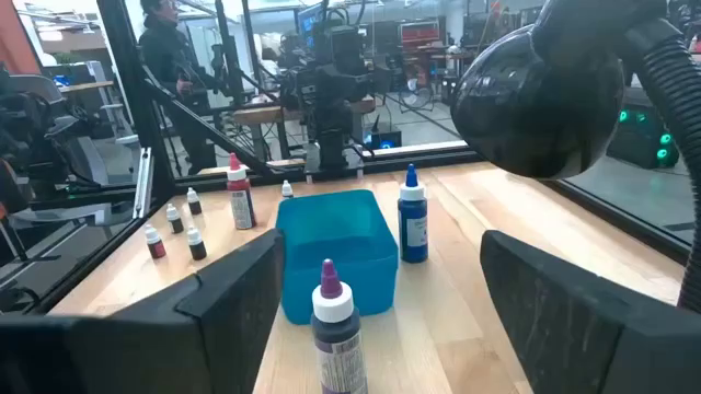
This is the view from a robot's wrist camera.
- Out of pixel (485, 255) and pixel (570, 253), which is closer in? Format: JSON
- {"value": "pixel (485, 255)"}
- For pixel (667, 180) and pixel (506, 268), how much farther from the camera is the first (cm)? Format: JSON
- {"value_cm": 240.1}
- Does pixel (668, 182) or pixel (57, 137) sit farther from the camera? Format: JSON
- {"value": "pixel (668, 182)"}
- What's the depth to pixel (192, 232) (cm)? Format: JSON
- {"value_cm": 48.7}
